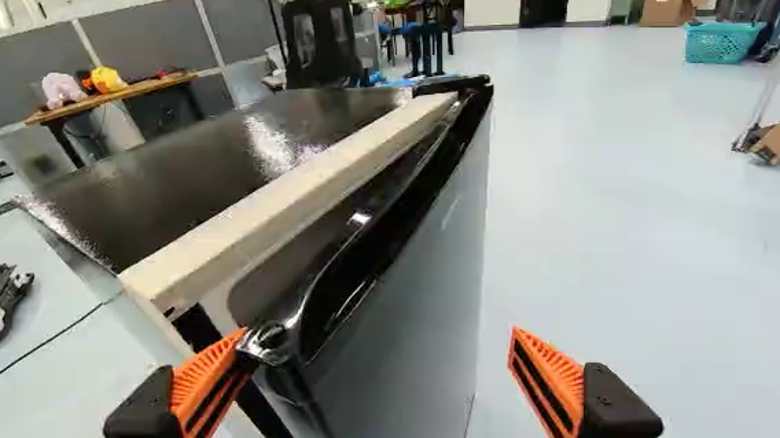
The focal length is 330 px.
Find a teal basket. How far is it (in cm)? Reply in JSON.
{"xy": [723, 44], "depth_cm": 277.7}
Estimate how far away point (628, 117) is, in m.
2.282
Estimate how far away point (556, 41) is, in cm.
480.4
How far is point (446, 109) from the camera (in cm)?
41.6
